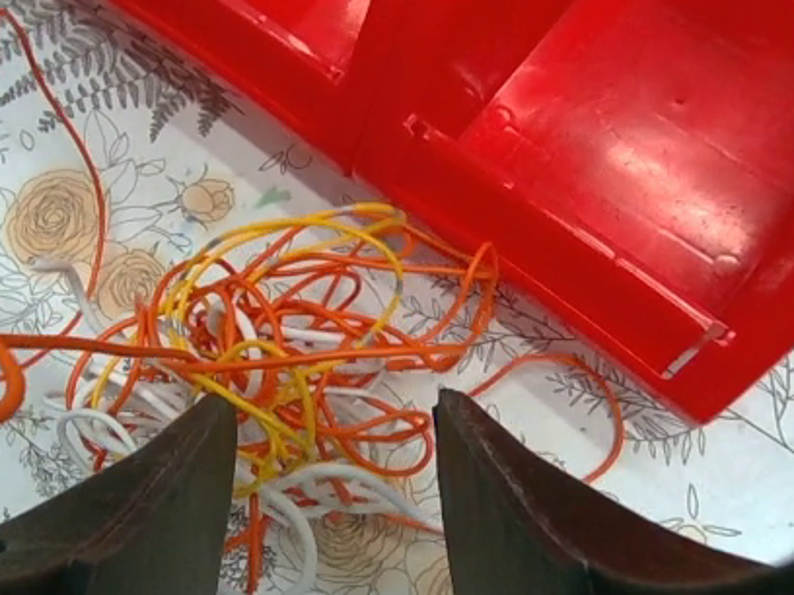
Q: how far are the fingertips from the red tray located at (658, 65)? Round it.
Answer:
18 centimetres
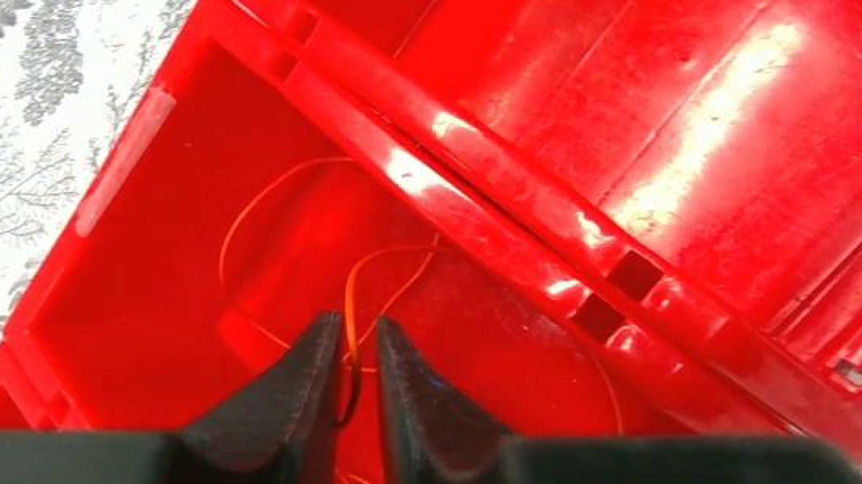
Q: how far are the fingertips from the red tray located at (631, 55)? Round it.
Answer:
11 centimetres
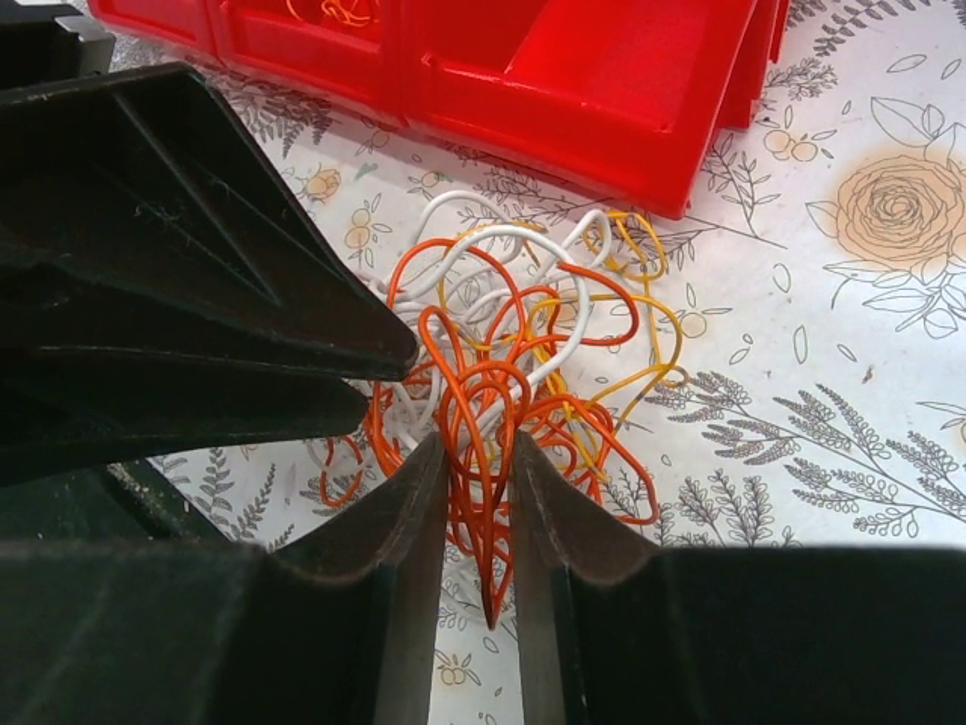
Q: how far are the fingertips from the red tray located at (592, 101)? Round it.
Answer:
12 centimetres
